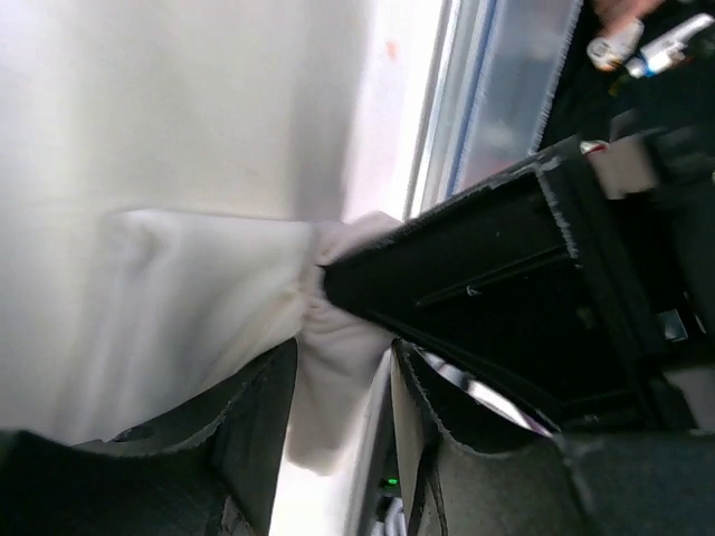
Is the white cloth at x=197, y=293 right of the gripper or left of it?
Answer: That's left.
Estimate the distance from the camera to the white cloth at x=197, y=293.
Answer: 10.3 centimeters, roughly.
